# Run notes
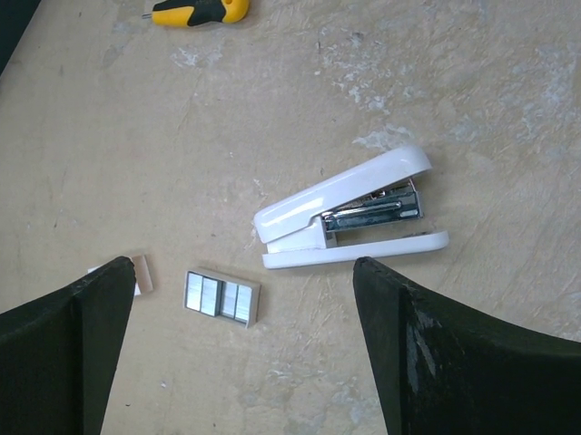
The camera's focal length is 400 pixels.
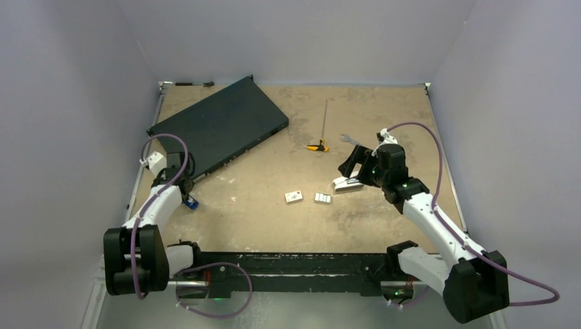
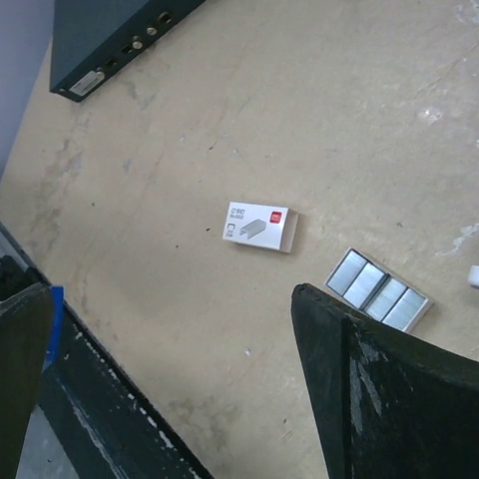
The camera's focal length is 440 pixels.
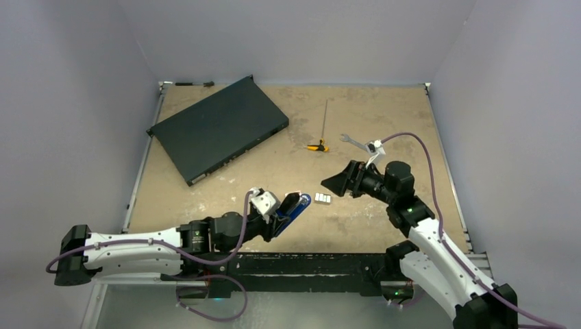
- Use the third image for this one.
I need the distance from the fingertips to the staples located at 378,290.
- The fingertips are 16.2 centimetres from the staples located at 378,290.
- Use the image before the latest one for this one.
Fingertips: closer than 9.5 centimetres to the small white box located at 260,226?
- no
